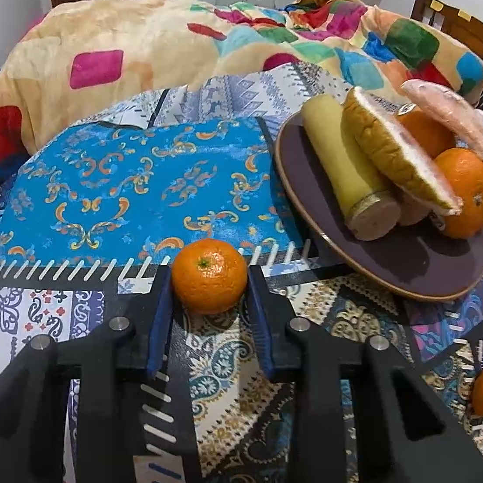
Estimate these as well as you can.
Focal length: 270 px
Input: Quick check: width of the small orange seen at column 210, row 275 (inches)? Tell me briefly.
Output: Somewhere near 1.2 inches.
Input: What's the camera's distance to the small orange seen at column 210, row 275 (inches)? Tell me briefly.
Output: I'd say 4.0 inches.
